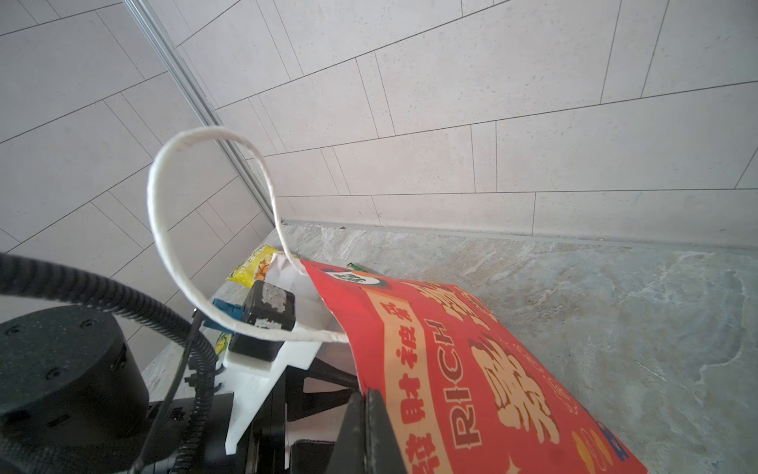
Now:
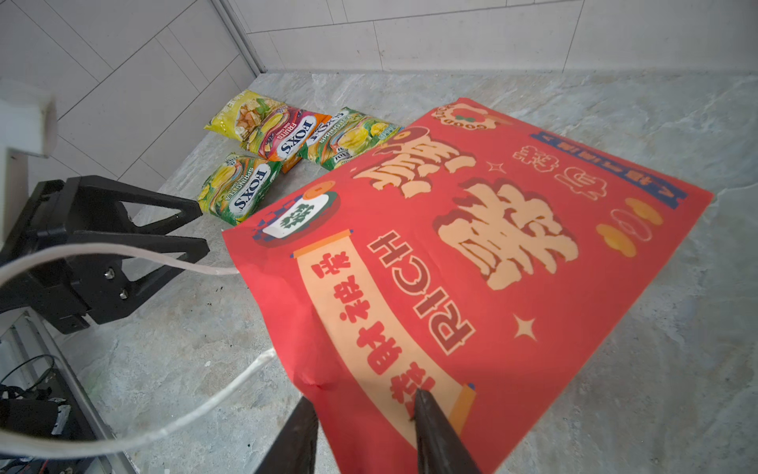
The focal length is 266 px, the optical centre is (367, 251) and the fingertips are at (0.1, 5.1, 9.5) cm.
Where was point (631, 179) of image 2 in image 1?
[592, 417]
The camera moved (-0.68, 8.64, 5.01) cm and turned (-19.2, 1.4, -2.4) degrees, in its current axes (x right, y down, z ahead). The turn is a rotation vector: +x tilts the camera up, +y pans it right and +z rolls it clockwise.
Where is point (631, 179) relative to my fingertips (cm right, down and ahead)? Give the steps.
Match in image 1: (592, 417)
Lens distortion: small, but non-square pixels can throw off triangulation
Depth ≈ 16.2 cm
Right of the camera ≈ 16.1 cm
Down from the camera ≈ -4.1 cm
Offset = (right, down, depth) − fingertips = (16.1, -4.1, 16.2) − (0.1, 5.1, 9.5) = (16.0, -9.2, 6.7) cm
Is that point where the fingertips would close? no
